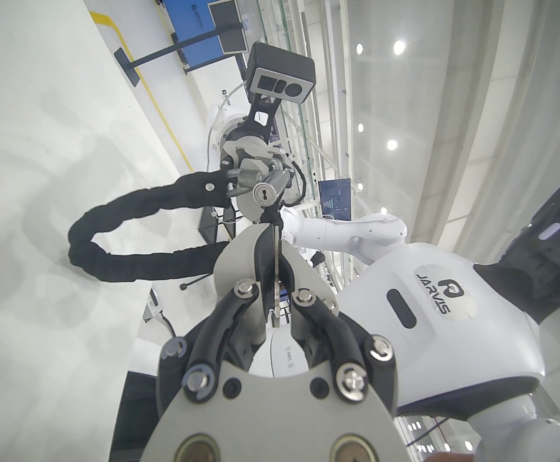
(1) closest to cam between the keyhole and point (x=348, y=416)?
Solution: point (x=348, y=416)
